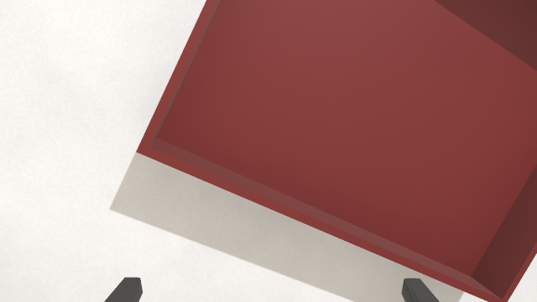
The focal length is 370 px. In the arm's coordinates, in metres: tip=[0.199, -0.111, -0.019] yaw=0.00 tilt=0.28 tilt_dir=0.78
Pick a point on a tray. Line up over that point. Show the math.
Tray: pixel (370, 125)
Where the gripper would land: (252, 231)
Offset right in the picture ≈ 0.040 m
Offset up in the picture ≈ 0.036 m
Picture right, in the arm's axes = (cos(yaw), sin(yaw)) = (cos(0.00), sin(0.00)) = (1.000, 0.000)
Picture up, in the arm's axes = (-sin(yaw), cos(yaw)) = (0.000, 1.000)
Move = offset right × picture right + offset up × picture up = 0.040 × (1.000, 0.000) + 0.036 × (0.000, 1.000) = (0.040, 0.036) m
New position = tip + move = (0.199, -0.111) + (0.040, 0.036) = (0.239, -0.075) m
Length of the move = √(0.040² + 0.036²) = 0.054 m
Lined up to begin with (within 0.02 m)? 0.054 ≥ 0.02, so no
